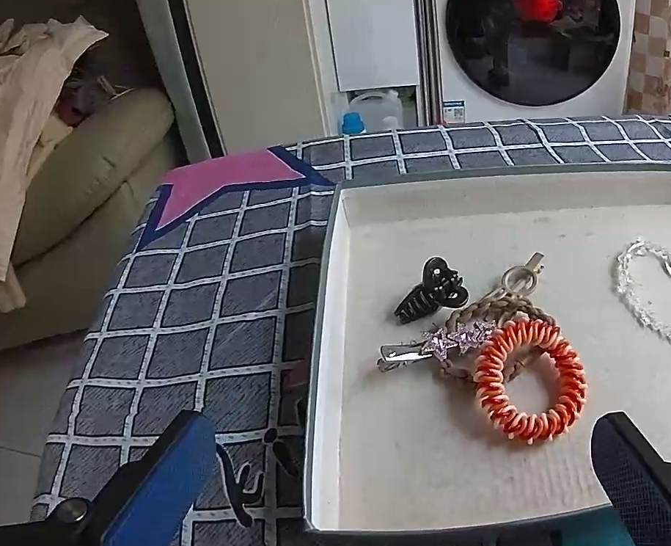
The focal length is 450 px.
Q1. i need the depth for pixel x=581, y=422
A1. That's 16.7 cm.

Q2. I'm wondering how far pixel x=545, y=360 is from the shallow white-lined tray near x=327, y=310.
A2. Somewhere around 10.6 cm.

Q3. distance from camera to the shallow white-lined tray near x=327, y=310?
A3. 21.5 cm, roughly.

Q4. At what distance from the camera does the washing machine near x=532, y=24 appear?
A4. Looks like 98.3 cm.

Q5. Distance between pixel x=133, y=504 and the star hair clip near x=433, y=346 please
A5. 15.2 cm

Q6. Order the star hair clip near x=433, y=346 and pixel x=543, y=452 by distance to the camera: which is closest?
A6. Pixel x=543, y=452 is closest.

Q7. Give me the direct distance from the washing machine near x=532, y=24 to pixel x=389, y=103.
A7. I get 46.7 cm.

Q8. Which one is farther, camera-wise: pixel x=21, y=247 or pixel x=545, y=360?
A8. That's pixel x=21, y=247.

